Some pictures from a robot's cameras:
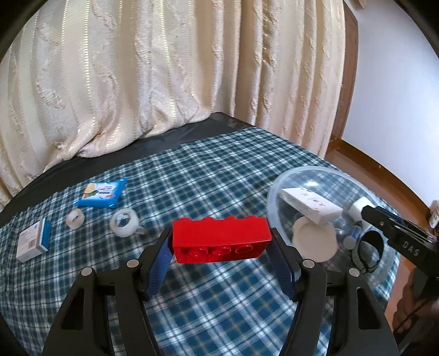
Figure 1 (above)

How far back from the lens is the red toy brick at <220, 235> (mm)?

102

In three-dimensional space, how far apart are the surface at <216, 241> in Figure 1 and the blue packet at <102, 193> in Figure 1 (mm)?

236

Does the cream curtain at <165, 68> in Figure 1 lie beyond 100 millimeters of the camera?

Yes

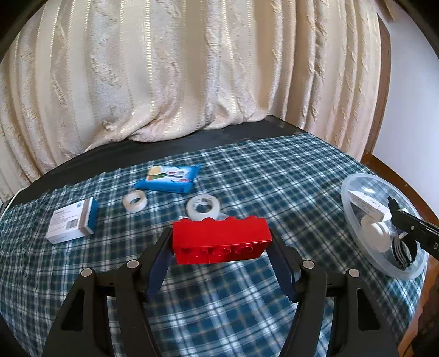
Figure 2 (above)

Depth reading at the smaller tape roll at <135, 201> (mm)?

230

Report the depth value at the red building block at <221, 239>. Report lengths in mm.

101

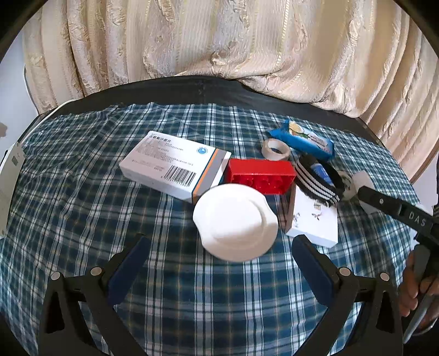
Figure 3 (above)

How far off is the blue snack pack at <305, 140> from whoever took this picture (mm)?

213

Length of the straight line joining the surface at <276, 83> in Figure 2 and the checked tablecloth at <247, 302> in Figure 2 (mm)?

567

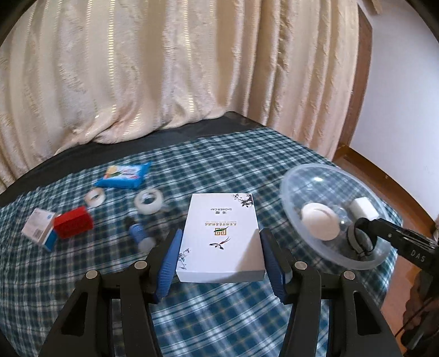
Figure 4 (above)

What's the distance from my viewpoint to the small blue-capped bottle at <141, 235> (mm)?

186

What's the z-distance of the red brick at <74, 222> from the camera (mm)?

178

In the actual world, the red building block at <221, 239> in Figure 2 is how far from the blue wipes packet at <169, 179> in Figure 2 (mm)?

177

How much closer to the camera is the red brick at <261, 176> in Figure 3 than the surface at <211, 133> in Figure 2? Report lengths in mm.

288

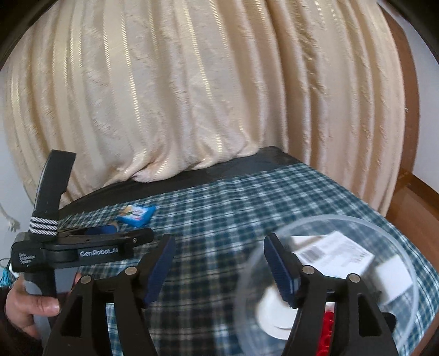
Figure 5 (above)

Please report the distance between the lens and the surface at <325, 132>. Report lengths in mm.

525

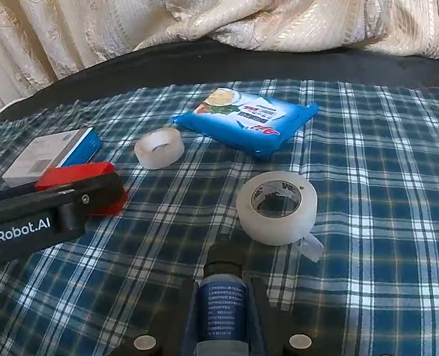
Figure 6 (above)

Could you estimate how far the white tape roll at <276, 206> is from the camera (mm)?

161

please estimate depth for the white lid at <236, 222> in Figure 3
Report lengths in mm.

129

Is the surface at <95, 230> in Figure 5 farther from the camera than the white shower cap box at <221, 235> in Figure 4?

Yes

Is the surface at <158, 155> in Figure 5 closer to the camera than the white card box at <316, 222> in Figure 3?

No

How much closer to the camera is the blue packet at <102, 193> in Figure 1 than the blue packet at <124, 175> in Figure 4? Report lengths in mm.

42

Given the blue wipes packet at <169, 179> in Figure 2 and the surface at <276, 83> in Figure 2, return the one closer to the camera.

blue wipes packet at <169, 179> in Figure 2

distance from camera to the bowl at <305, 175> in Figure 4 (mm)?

303

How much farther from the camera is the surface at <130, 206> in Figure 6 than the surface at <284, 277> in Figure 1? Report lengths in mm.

111

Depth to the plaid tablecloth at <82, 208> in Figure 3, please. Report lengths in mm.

133

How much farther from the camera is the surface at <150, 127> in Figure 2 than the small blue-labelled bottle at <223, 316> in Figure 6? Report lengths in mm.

298

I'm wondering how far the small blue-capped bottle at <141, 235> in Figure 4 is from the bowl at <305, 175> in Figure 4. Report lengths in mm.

291

